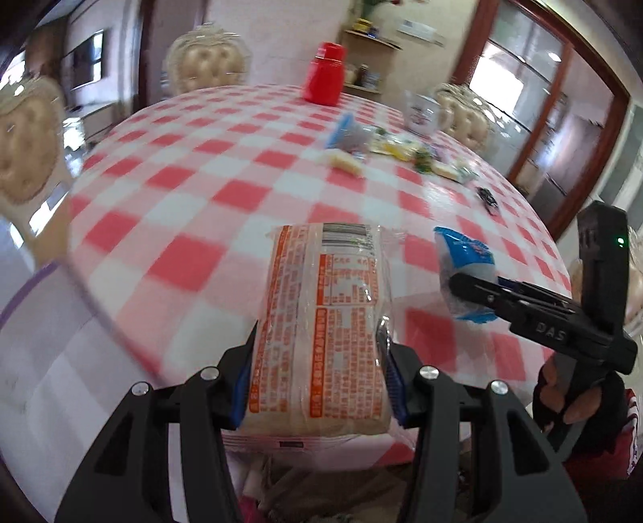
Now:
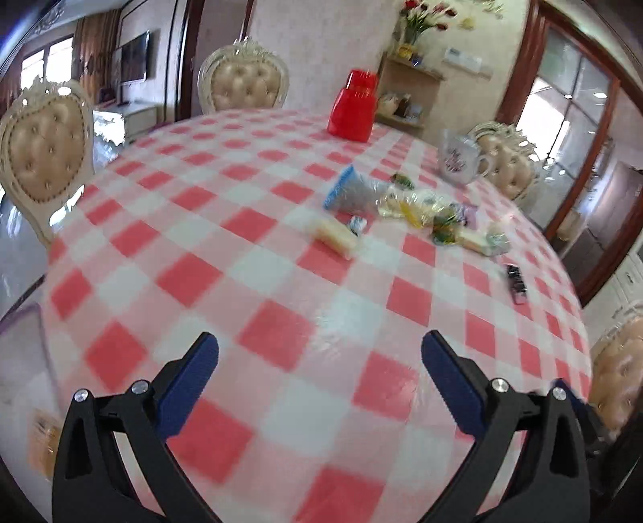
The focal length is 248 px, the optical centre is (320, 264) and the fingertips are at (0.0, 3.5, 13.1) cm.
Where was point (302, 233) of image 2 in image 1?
[319, 163]
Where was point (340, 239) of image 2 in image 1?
[354, 163]
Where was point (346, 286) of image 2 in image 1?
[368, 194]
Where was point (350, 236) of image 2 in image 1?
[359, 163]
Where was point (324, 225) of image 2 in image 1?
[338, 155]
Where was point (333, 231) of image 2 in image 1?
[346, 159]
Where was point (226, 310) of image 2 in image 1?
[285, 211]
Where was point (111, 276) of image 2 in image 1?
[158, 205]
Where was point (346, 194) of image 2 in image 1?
[347, 134]
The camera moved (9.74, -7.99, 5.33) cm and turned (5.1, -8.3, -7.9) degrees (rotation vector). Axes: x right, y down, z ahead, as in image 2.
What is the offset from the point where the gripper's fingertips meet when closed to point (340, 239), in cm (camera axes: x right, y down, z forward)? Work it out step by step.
Same point in image 1: (354, 163)
Lens distortion: small
Corrected for the turn = (354, 163) rotated by (-5.1, 8.3, 7.9) degrees = (402, 193)
Disparity in x = 402 - 340 = 62 px
Pixels from centre = 402 - 320 = 82 px
Depth = (focal length × move right - pixels from centre × move ahead) / disparity = (248 × 9.74 - 82 × 5.33) / 62 = (2415.52 - 437.06) / 62 = 1978.46 / 62 = 31.9 cm
Right of the camera = (x - centre x) × depth / focal length = (340 - 320) × 31.9 / 248 = 2.6 cm
Down from the camera = (y - centre y) × depth / focal length = (239 - 264) × 31.9 / 248 = -3.2 cm
From the fingertips = (right, down, depth) - fingertips = (2.6, -3.2, 31.9) - (0.0, 3.5, 13.1) = (2.6, -6.7, 18.8) cm
Would closing now pinch that exact spot? no
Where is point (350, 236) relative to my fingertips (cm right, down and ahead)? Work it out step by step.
Same point in image 1: (359, 163)
Lens distortion: too large to triangulate
Estimated depth ≈ 32.0 cm
Right of the camera = (x - centre x) × depth / focal length = (350 - 320) × 32.0 / 248 = 3.9 cm
Down from the camera = (y - centre y) × depth / focal length = (236 - 264) × 32.0 / 248 = -3.6 cm
From the fingertips = (right, down, depth) - fingertips = (3.9, -3.6, 32.0) - (0.0, 3.5, 13.1) = (3.9, -7.1, 18.9) cm
Would closing now pinch that exact spot? no
